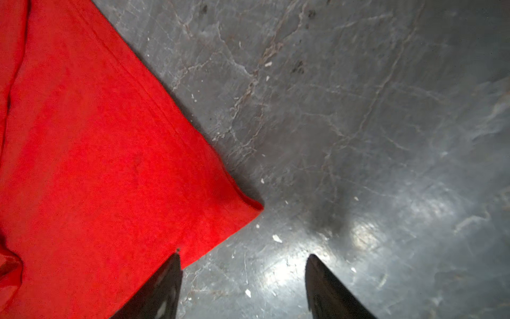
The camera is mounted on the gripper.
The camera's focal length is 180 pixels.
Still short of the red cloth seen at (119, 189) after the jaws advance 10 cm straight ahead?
No.
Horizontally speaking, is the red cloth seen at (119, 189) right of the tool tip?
No.
